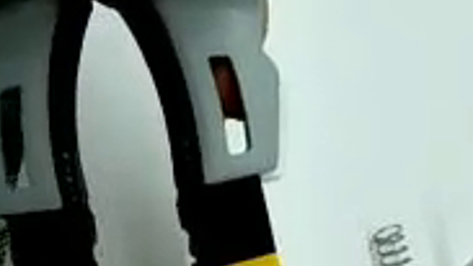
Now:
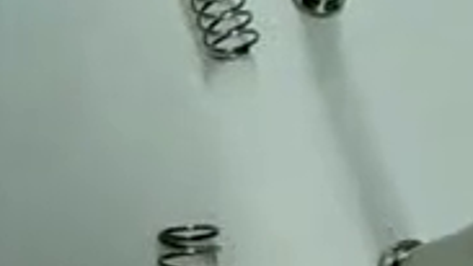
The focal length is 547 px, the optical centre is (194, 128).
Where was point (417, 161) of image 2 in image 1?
out of view
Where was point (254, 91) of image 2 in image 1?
out of view
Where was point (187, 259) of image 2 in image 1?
out of view
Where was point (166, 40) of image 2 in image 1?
out of view
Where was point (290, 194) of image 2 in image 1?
out of view
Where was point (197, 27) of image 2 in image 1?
out of view
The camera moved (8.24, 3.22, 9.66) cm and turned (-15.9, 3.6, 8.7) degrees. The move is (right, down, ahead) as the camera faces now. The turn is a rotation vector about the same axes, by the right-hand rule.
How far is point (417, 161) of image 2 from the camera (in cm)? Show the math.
Same point in image 1: out of view, so can't triangulate
Depth: about 14.7 cm
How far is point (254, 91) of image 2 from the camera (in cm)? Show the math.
Same point in image 1: out of view, so can't triangulate
Depth: about 15.3 cm
